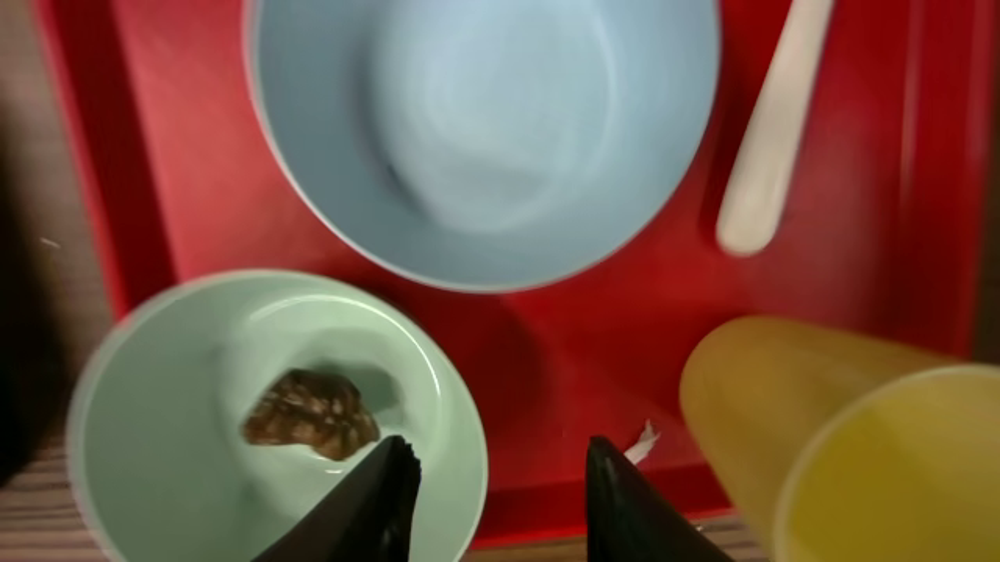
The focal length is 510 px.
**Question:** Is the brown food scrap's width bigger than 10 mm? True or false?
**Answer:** true

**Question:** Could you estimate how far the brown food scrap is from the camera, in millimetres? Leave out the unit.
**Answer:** 165

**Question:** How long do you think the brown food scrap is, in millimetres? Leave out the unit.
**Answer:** 38

